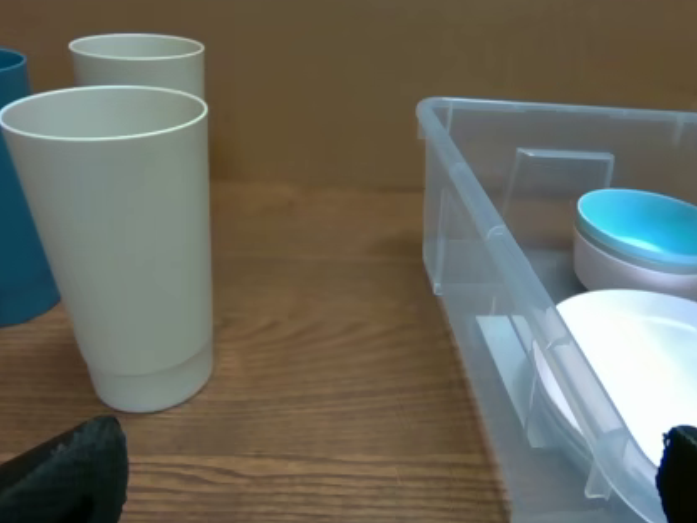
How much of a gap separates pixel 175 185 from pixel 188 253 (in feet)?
0.13

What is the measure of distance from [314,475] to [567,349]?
16.7cm

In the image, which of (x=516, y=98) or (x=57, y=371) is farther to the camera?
(x=516, y=98)

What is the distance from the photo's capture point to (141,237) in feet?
0.85

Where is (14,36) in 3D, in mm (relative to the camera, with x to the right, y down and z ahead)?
(-320, -217, 547)

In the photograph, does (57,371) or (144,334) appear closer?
(144,334)

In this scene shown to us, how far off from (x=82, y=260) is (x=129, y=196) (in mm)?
42

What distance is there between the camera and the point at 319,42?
538 mm

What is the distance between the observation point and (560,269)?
467 mm

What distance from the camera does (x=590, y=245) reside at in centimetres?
40.1

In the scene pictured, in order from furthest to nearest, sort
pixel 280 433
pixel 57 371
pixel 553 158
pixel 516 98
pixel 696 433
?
pixel 516 98 → pixel 553 158 → pixel 57 371 → pixel 280 433 → pixel 696 433

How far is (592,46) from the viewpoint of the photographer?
0.53 metres

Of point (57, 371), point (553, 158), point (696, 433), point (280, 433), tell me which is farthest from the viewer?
point (553, 158)

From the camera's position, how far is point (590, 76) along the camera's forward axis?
0.55 meters

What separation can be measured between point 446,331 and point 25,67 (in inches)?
12.40

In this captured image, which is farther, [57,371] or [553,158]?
[553,158]

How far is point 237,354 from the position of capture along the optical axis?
369mm

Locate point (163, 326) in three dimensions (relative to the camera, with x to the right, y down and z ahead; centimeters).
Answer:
(-9.6, 3.4, 29.4)

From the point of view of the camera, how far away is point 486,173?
18.17 inches

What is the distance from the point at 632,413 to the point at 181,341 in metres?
0.26

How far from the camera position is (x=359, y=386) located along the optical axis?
13.63 inches

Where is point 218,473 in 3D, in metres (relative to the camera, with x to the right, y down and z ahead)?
(-0.066, 0.110, 0.290)

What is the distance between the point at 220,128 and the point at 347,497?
1.396ft
